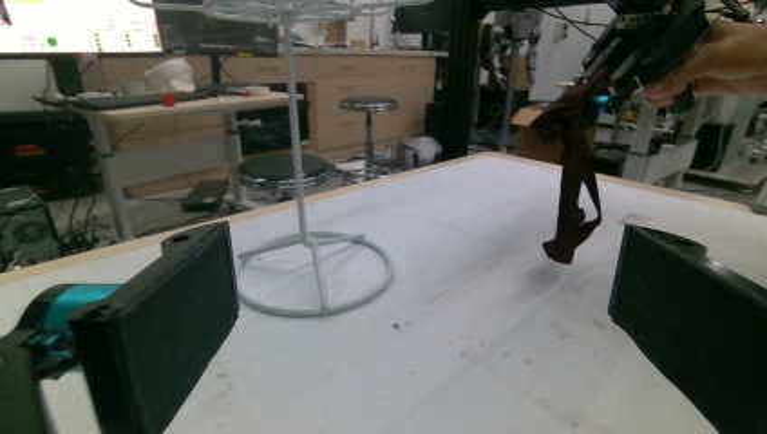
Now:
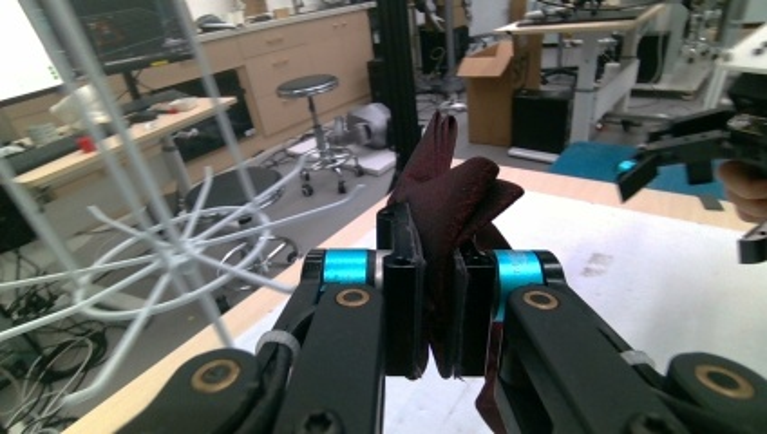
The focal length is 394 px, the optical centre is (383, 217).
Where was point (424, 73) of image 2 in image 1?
[478, 127]
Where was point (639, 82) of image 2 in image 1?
[694, 168]
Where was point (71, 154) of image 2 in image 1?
[153, 105]
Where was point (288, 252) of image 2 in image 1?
hidden
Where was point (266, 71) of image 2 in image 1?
[333, 92]
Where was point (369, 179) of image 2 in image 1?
hidden
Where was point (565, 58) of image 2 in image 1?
[619, 138]
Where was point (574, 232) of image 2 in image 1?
[613, 200]
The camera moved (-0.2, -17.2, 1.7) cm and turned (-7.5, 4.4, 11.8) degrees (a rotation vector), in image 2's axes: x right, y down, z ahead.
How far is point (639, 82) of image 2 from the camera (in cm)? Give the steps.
Same point in image 1: (694, 168)
Lens distortion: small
Without the rotation = (694, 168) rotated by (7.5, -4.4, -11.8) degrees = (636, 60)
Shift in y = 60 − 82 = -22 px
Pixels from centre = 60 − 217 = -157 px
Depth = (focal length × move down − pixels from centre × move ahead) / shift = (394 × (-17.2) − (-157) × 1.7) / (-22) = (-6776.8 − (-266.9)) / (-22) = -6509.9 / (-22) = 295.9 cm
